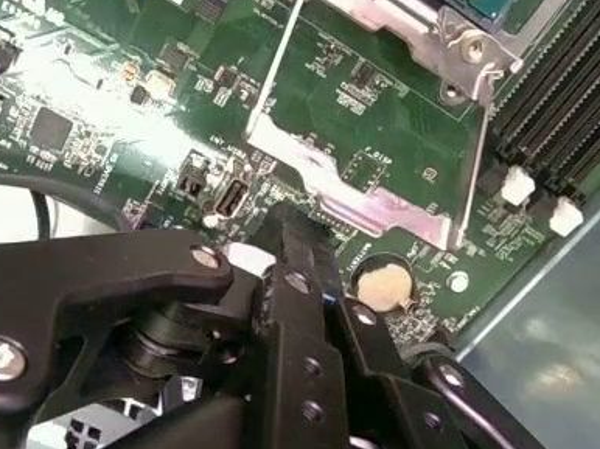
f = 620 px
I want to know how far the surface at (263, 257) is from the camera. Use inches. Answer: 5.5 inches
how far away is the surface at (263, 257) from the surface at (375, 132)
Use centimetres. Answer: 7.8 centimetres
